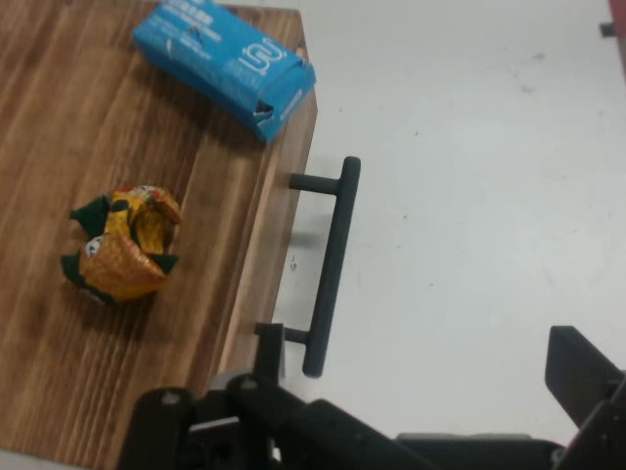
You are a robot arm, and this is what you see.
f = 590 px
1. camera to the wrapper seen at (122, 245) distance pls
From the viewpoint of this photo, the wrapper seen at (122, 245) is 32.6 centimetres away.
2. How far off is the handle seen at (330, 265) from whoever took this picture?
From the lens, the handle seen at (330, 265) is about 45.2 centimetres away.
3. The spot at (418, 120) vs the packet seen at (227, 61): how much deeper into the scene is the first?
Relative to the packet seen at (227, 61), the spot at (418, 120) is further back by 18.0 centimetres.
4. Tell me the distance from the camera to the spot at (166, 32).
In this image, the depth of the spot at (166, 32) is roughly 40.7 centimetres.
